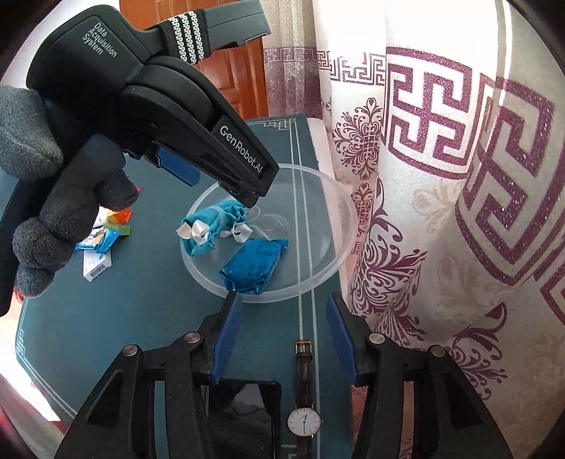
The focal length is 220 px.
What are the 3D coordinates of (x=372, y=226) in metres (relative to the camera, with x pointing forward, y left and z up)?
(0.124, -0.054, 0.008)

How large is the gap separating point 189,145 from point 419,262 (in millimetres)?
133

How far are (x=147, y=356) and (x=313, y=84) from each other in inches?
25.13

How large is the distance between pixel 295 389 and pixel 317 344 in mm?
51

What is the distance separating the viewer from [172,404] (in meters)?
0.042

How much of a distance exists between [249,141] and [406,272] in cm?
11.6

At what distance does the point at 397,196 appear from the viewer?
0.300 ft

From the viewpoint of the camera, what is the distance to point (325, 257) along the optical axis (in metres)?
0.257

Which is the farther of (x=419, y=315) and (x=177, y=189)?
(x=177, y=189)

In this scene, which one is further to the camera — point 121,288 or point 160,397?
point 121,288

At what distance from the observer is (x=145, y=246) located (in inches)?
11.70

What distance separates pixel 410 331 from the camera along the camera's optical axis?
8.6 centimetres

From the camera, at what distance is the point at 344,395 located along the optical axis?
16.0 centimetres

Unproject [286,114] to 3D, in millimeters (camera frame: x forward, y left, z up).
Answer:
(571, -10, 369)

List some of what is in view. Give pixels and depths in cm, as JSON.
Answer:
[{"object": "packet", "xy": [253, 267], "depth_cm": 20.1}, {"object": "pouch", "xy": [208, 230], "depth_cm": 21.9}, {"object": "wristwatch", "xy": [304, 406], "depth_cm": 15.6}, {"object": "dark phone", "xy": [247, 417], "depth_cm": 14.9}, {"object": "bowl", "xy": [332, 226], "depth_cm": 28.6}]

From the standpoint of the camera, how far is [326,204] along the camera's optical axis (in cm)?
31.2

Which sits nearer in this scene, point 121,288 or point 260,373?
point 260,373

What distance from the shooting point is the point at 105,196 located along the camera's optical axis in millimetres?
77
